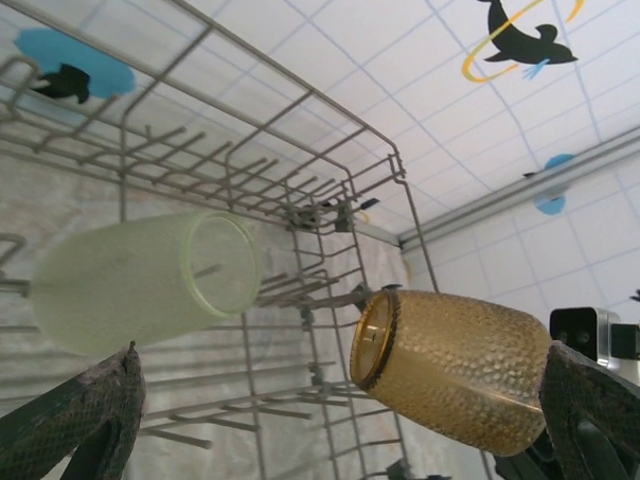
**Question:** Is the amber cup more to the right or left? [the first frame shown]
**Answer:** right

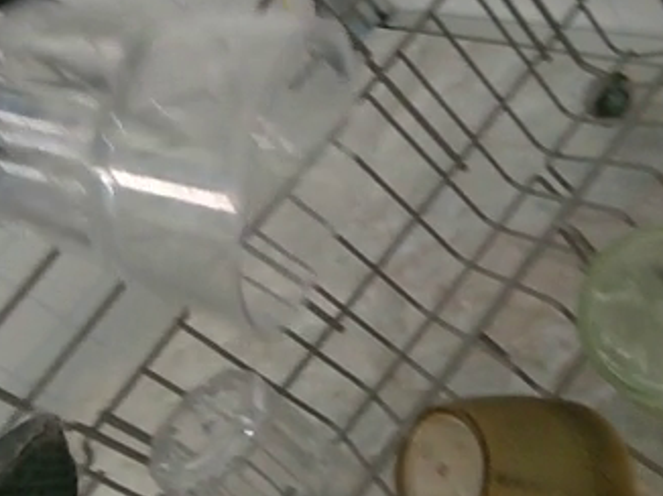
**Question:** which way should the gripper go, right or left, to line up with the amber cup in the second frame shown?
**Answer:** right

